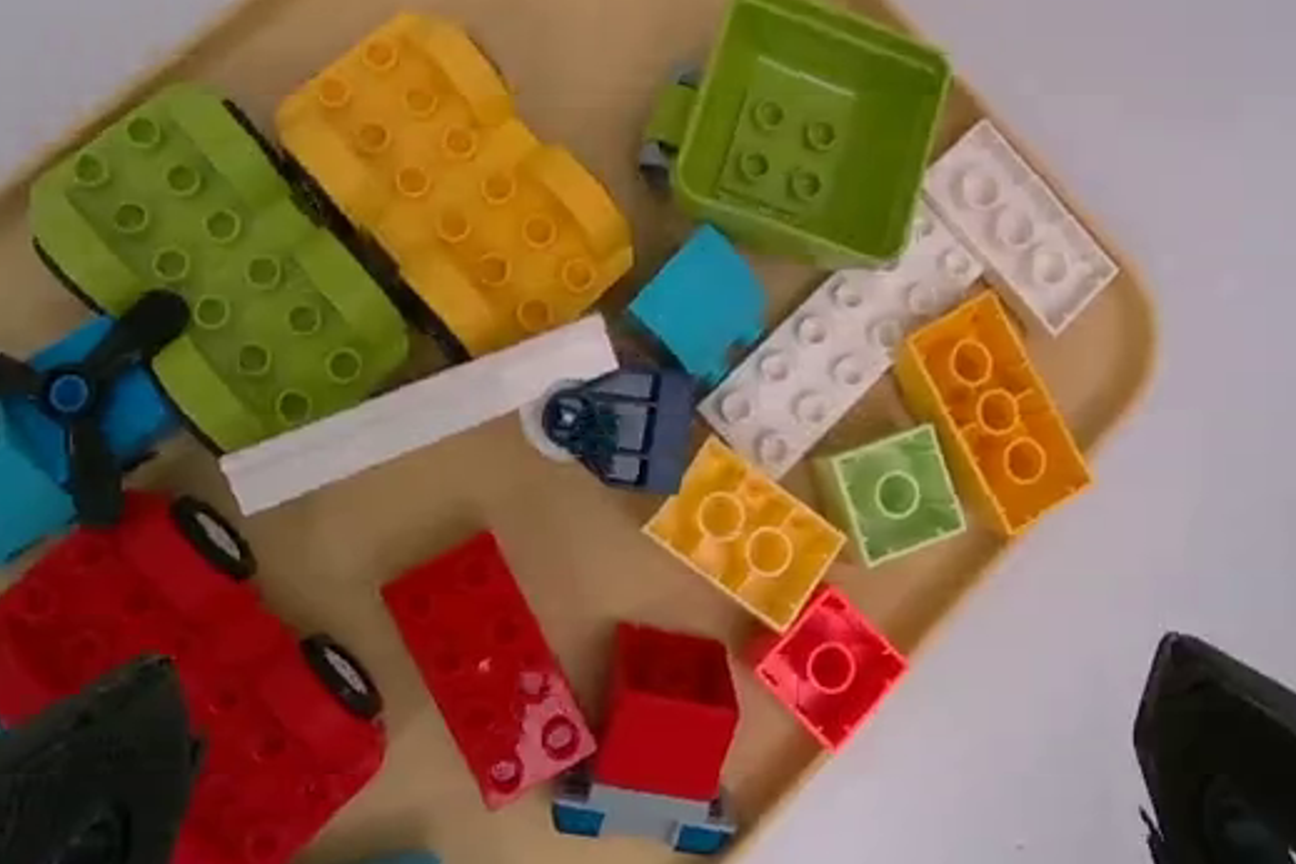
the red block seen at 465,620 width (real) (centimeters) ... 3.1
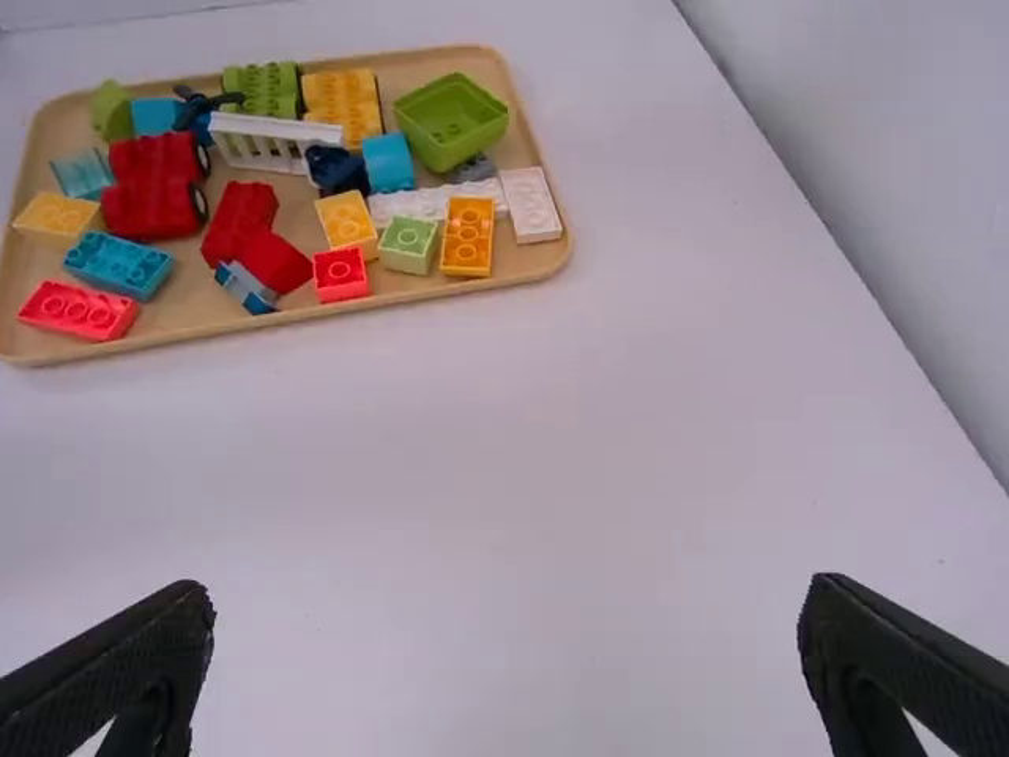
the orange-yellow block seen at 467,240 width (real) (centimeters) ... 3.4
